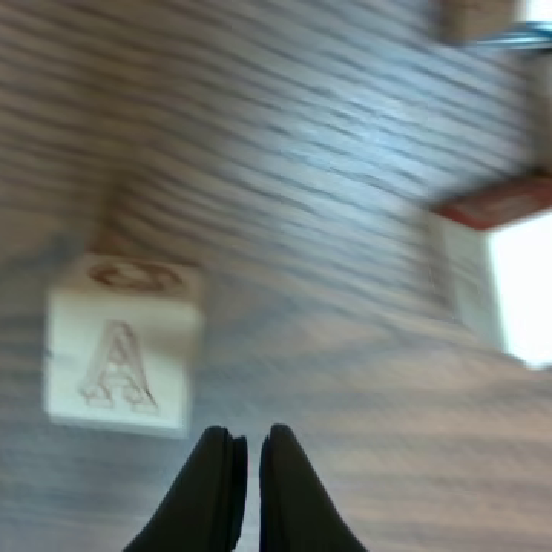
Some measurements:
[request] Before I pick it up, is the small pale cube at (124, 301) wider than 0.01 m?
[reply] Yes
[request] Distance of the small pale cube at (124, 301) from the lens? Reply in plain English.
[reply] The range from the camera to the small pale cube at (124, 301) is 0.100 m.
